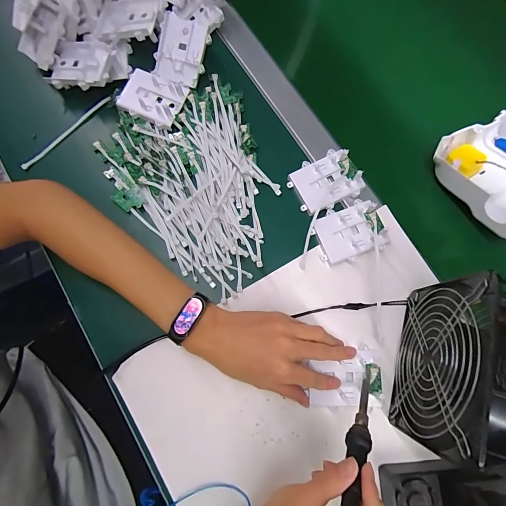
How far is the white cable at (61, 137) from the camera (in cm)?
43.5
